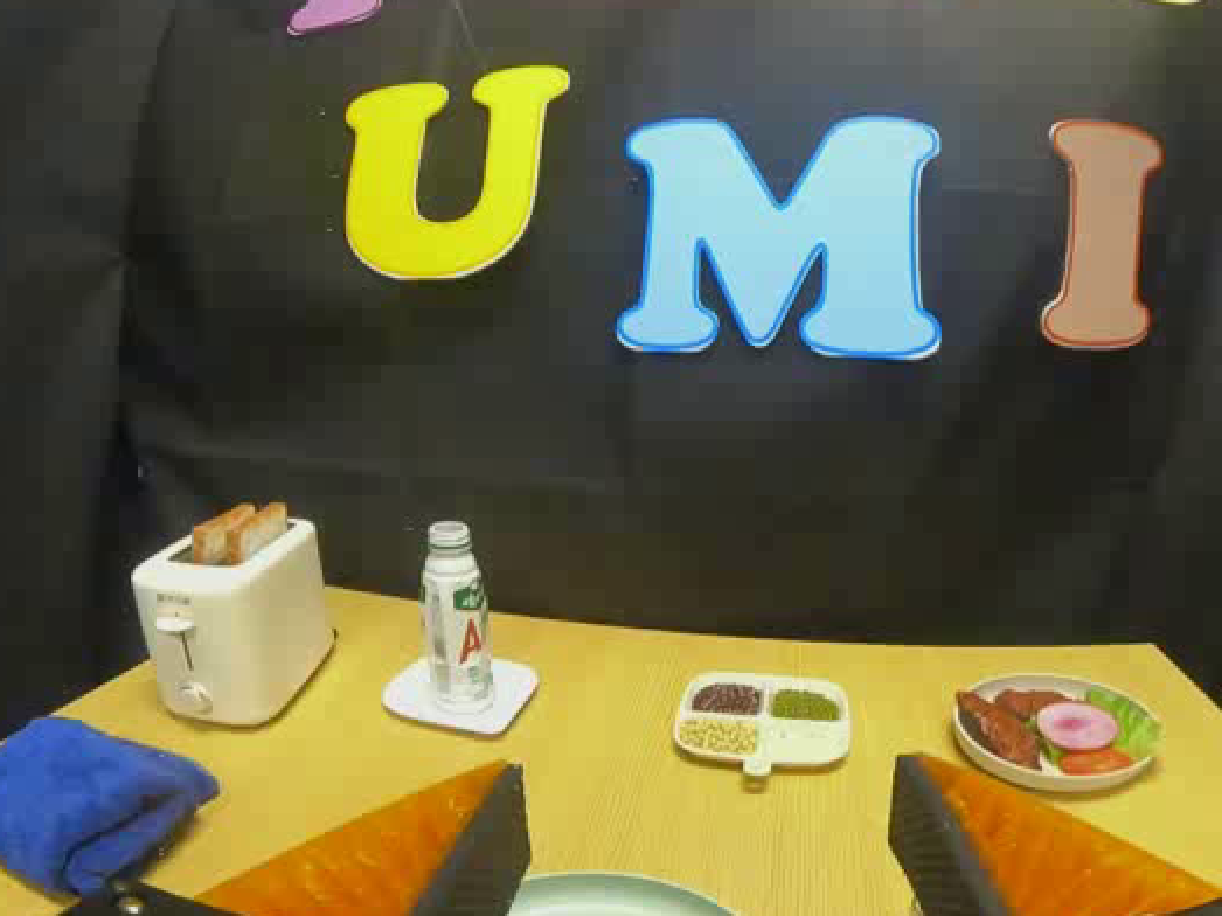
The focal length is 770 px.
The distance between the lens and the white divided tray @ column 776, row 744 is 63.3 cm.
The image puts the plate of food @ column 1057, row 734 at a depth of 60.4 cm.
